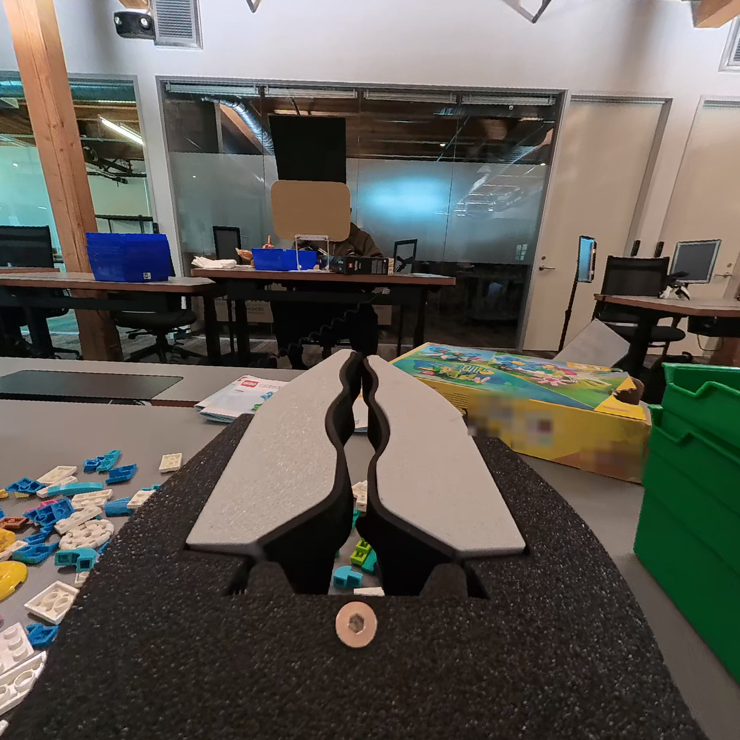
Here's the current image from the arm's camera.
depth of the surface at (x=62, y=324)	3510 mm
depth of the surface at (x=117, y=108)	3498 mm
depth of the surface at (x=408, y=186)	3595 mm
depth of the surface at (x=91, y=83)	3244 mm
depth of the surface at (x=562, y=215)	3675 mm
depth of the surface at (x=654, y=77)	3318 mm
